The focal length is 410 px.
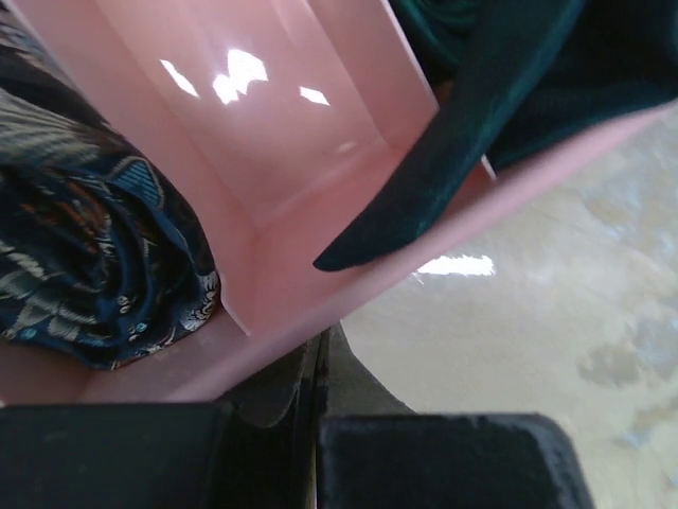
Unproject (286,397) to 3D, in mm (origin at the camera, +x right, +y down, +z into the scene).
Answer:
(-11, 26, 77)

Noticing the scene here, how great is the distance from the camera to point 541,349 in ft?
0.635

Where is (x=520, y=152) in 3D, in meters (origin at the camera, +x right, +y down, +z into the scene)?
(0.035, -0.021, 0.082)

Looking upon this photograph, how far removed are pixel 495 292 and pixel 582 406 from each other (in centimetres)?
8.5

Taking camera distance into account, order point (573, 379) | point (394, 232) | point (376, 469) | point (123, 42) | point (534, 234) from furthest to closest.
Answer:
point (573, 379) > point (534, 234) > point (123, 42) > point (394, 232) > point (376, 469)

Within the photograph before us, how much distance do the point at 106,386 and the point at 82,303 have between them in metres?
0.022

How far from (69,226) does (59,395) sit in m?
0.043

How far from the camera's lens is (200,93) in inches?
5.65

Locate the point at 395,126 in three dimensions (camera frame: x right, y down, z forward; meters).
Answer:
(0.018, -0.048, 0.151)

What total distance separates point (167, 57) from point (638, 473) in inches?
11.97

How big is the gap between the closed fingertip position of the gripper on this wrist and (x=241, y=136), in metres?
0.075

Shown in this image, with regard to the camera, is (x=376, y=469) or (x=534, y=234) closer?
(x=376, y=469)

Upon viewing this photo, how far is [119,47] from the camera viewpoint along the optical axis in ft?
0.424

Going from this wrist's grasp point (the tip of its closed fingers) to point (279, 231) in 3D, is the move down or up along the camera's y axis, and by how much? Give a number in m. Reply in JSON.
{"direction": "up", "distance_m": 0.034}

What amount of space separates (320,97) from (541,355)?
0.502ft

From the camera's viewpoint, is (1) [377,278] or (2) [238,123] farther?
(2) [238,123]

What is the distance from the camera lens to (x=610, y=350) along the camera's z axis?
19.9 centimetres

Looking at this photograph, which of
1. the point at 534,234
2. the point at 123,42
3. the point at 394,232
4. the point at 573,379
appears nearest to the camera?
the point at 394,232

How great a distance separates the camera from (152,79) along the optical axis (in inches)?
5.50

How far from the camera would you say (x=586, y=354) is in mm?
198

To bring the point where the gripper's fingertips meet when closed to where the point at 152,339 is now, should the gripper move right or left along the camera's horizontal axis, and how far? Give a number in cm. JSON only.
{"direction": "left", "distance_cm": 4.1}

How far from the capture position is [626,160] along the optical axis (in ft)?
0.562

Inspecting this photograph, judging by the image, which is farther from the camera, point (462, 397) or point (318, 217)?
point (462, 397)

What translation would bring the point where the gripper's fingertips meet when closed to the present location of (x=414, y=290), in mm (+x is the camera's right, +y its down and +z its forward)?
(37, -11, 27)

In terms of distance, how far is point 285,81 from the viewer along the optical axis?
0.479 feet

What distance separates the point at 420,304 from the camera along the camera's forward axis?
7.00 inches

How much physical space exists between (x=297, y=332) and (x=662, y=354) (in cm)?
20.6
